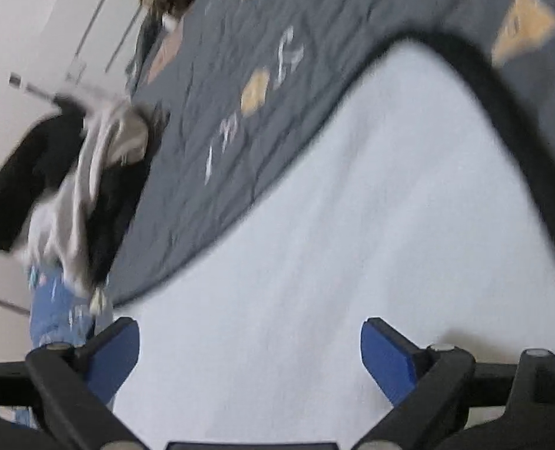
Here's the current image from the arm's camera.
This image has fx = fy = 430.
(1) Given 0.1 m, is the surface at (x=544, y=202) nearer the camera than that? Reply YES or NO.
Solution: NO.
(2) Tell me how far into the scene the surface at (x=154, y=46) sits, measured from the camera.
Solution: About 1.565 m.
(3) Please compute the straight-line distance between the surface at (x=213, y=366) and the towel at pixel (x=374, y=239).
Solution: About 0.172 m.
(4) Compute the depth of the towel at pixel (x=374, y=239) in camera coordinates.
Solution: About 0.238 m.
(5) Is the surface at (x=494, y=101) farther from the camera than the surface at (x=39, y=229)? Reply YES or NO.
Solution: NO.
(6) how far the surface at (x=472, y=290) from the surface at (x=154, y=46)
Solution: About 1.666 m.
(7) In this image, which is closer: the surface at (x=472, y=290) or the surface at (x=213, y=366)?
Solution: The surface at (x=472, y=290).
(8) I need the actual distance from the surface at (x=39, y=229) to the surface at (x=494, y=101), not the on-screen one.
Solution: About 0.884 m.
